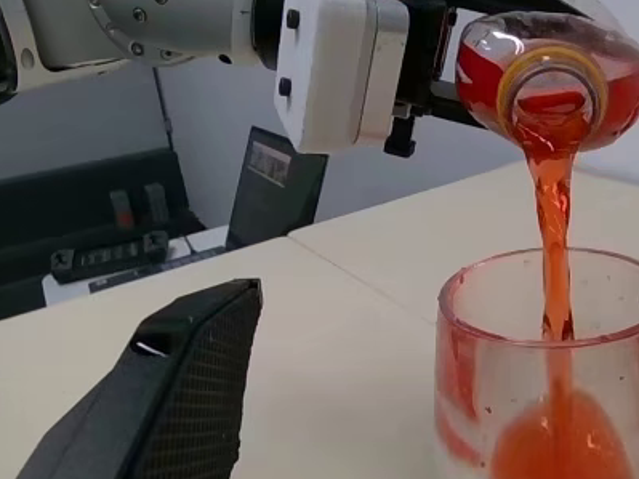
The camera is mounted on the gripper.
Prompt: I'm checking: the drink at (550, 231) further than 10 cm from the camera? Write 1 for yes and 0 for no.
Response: 1

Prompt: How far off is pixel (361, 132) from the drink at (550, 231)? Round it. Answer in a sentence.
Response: The estimated distance from pixel (361, 132) to the drink at (550, 231) is 7 cm.

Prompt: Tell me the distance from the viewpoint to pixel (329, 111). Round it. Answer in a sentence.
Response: The estimated depth of pixel (329, 111) from the camera is 19 cm.

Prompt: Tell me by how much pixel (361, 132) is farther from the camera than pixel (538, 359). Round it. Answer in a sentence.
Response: Behind pixel (538, 359), at a greater camera distance, sits pixel (361, 132), by 3 cm.

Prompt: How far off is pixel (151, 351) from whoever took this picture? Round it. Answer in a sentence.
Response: The camera is separated from pixel (151, 351) by 8 cm.

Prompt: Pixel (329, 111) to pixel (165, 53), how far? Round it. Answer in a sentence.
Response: distance from pixel (329, 111) to pixel (165, 53) is roughly 11 cm

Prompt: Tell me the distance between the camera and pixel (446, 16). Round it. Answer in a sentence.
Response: The range from the camera to pixel (446, 16) is 22 cm.

